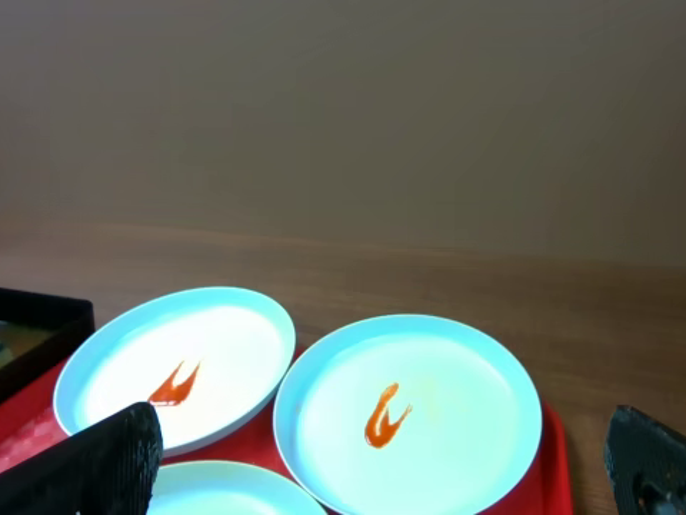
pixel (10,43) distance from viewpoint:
703 millimeters
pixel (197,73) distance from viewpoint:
636 millimeters
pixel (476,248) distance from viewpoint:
615 millimeters
